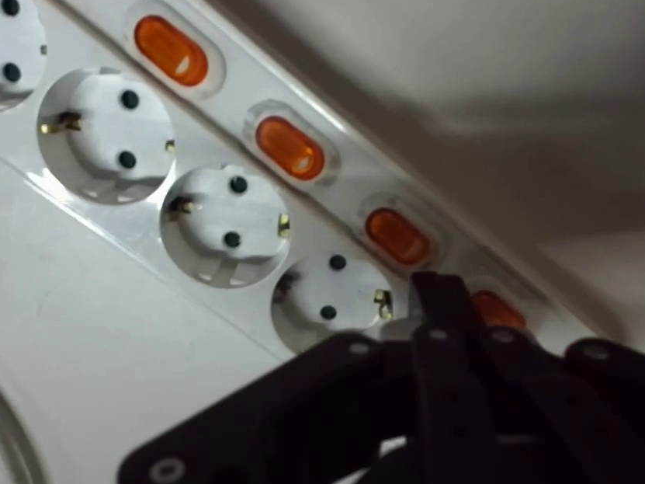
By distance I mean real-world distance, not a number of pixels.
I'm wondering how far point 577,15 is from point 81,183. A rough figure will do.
17 cm.

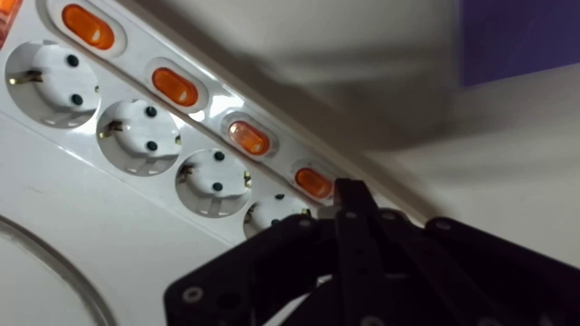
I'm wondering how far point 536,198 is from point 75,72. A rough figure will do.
30 cm.

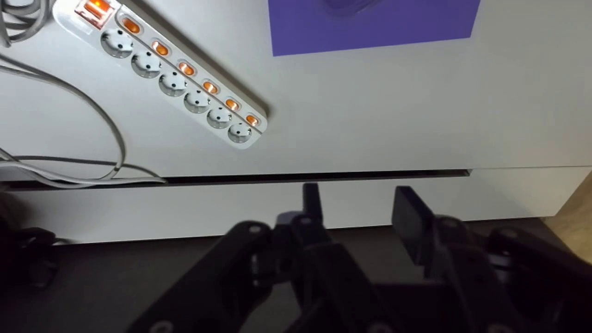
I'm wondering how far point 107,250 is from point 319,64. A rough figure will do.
58 cm.

